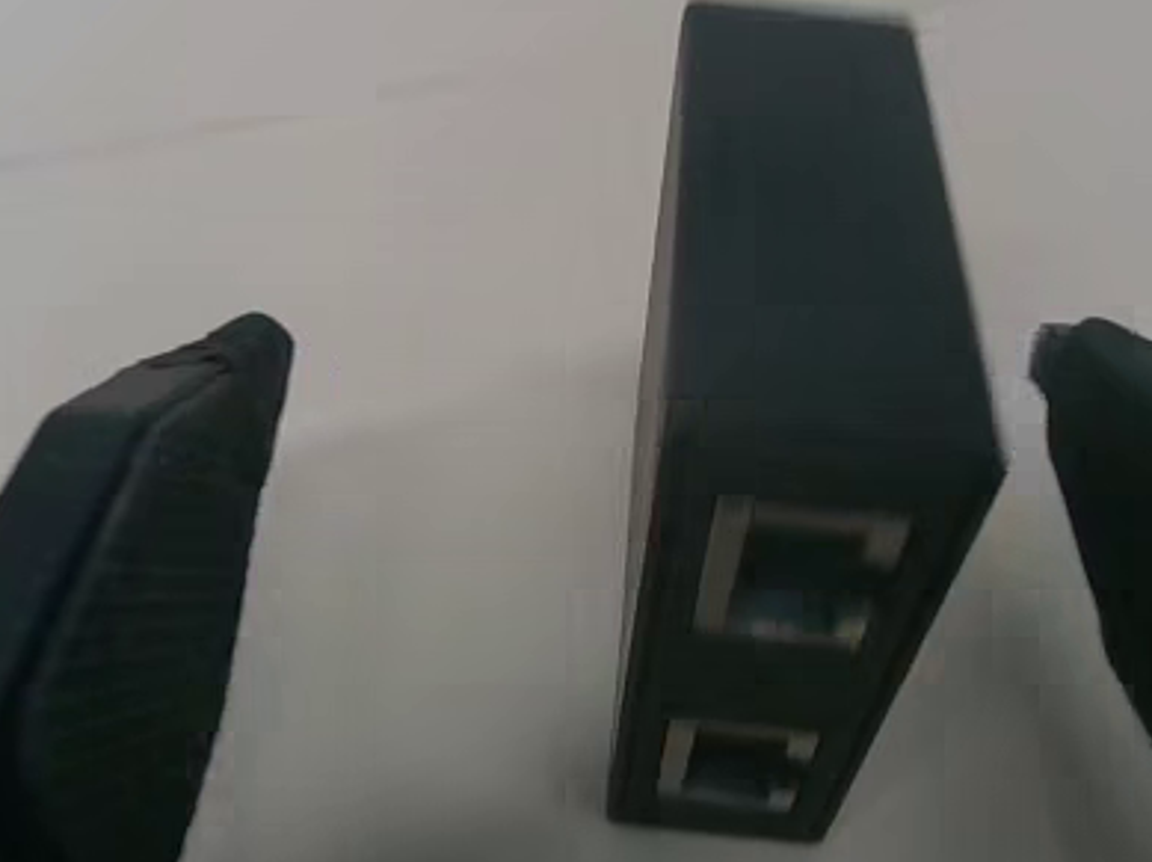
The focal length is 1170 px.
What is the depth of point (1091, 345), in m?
0.093
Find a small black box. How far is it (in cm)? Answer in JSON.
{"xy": [818, 448], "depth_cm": 7.0}
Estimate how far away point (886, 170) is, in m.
0.088
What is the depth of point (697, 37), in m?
0.101
